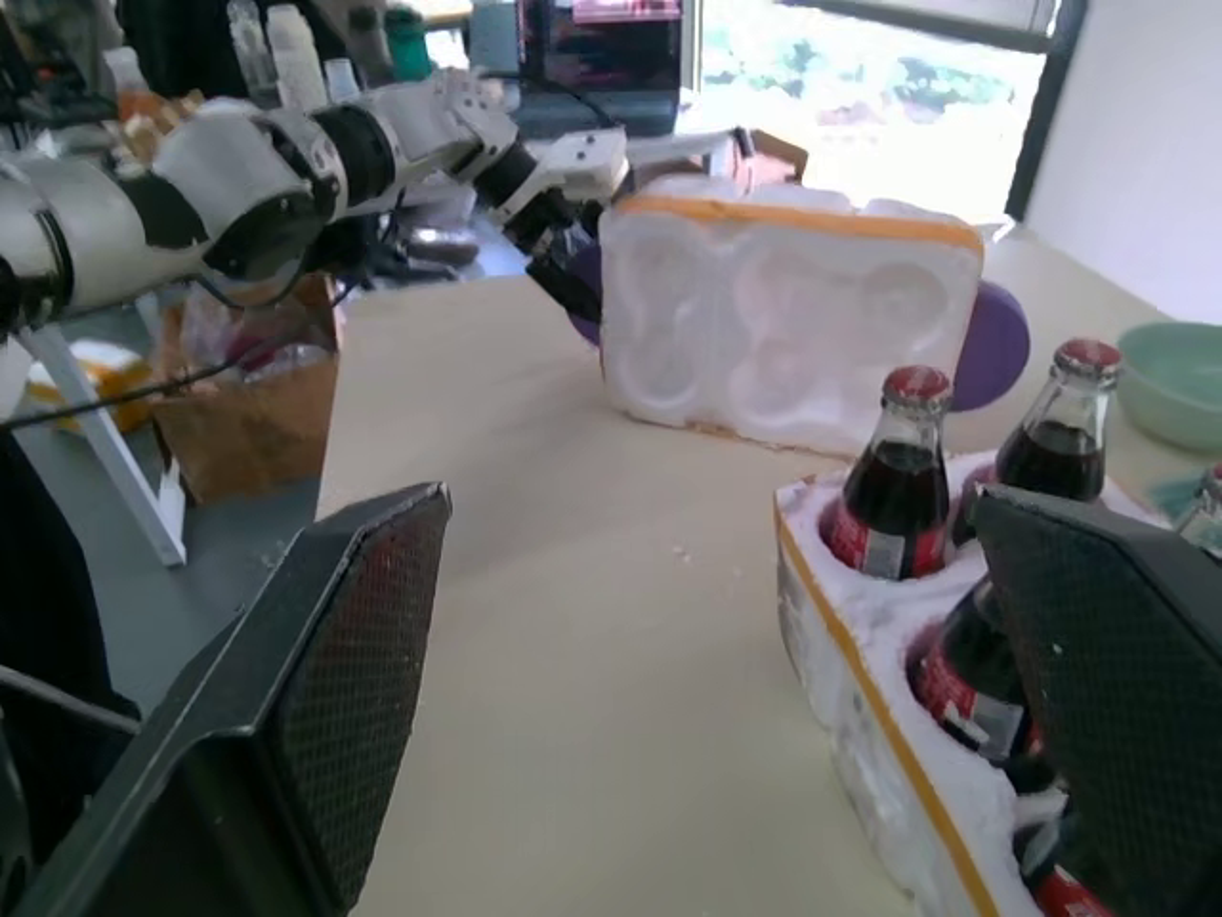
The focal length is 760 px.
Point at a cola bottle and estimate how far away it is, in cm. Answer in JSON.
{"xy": [884, 526], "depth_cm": 34.2}
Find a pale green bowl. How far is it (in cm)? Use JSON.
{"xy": [1156, 392], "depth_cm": 53.2}
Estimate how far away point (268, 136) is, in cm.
38.3
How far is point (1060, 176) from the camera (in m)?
1.010
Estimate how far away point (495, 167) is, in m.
0.503
